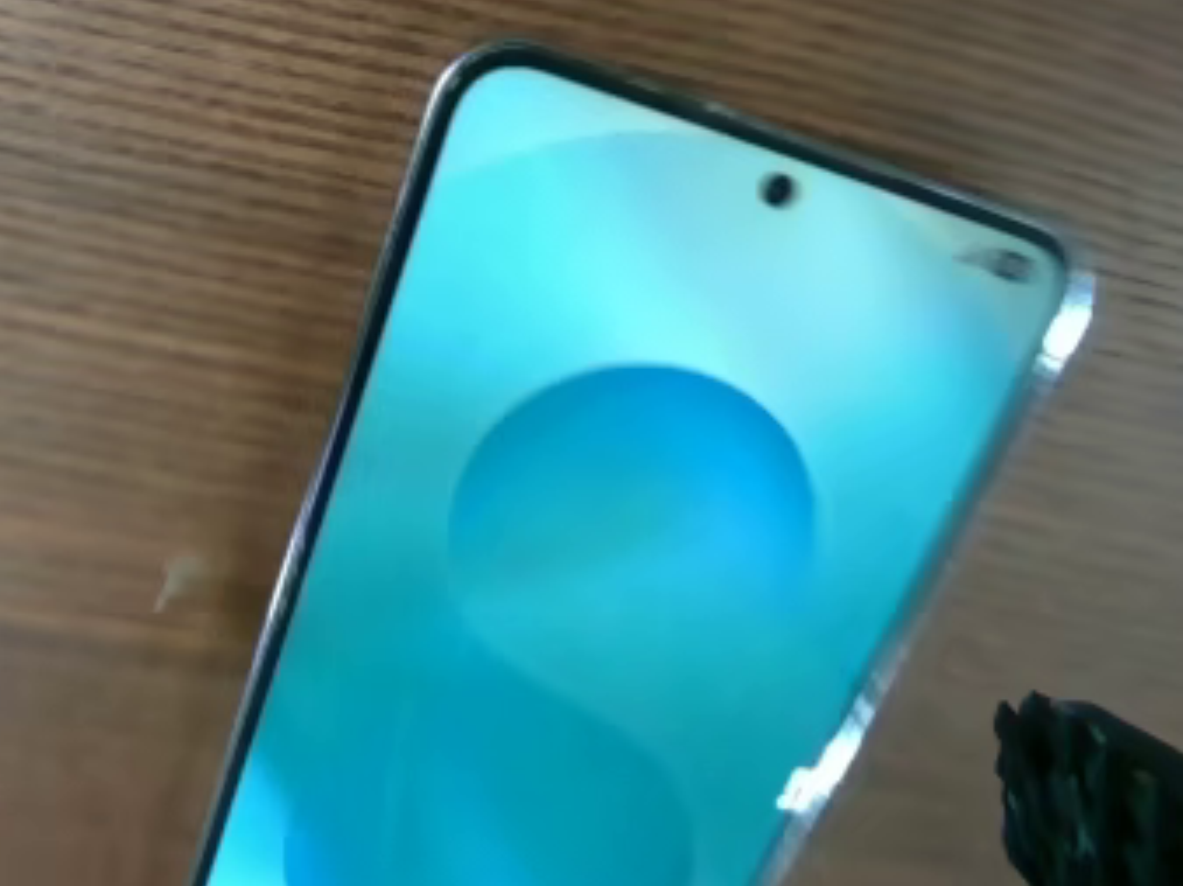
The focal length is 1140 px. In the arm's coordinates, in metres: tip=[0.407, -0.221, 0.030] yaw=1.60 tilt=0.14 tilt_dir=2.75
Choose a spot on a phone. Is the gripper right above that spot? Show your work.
Phone: pixel (719, 344)
Going straight down, the gripper lands at: (479, 556)
Gap right in the image: about 0.025 m
Gap up in the image: about 0.025 m
Image right, in the arm's axes = (cos(yaw), sin(yaw)) = (cos(1.60), sin(1.60)) = (-0.029, 1.000)
Image up, in the arm's axes = (-sin(yaw), cos(yaw)) = (-1.000, -0.029)
Move = gap right * image right + gap up * image up = 0.025 * (-0.029, 1.000) + 0.025 * (-1.000, -0.029) = (-0.026, 0.024) m
Target = tip + move = (0.407, -0.221) + (-0.026, 0.024) = (0.381, -0.197) m
Length of the move = sqrt((-0.026)^2 + 0.024^2) = 0.035 m
Lined up (within 0.02 m)? 0.035 >= 0.02, so no
